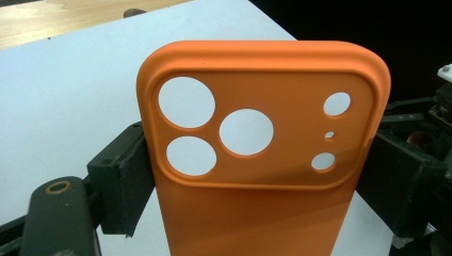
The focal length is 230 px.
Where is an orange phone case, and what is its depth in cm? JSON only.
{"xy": [264, 206], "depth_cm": 8.9}
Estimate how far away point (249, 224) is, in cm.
9.4
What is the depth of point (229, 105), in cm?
7.2
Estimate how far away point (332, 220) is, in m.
0.092
